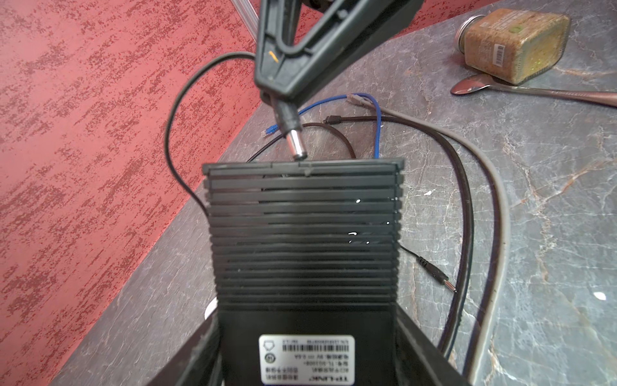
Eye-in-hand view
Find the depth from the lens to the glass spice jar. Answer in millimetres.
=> 229
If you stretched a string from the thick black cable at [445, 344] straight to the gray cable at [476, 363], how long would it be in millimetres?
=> 18
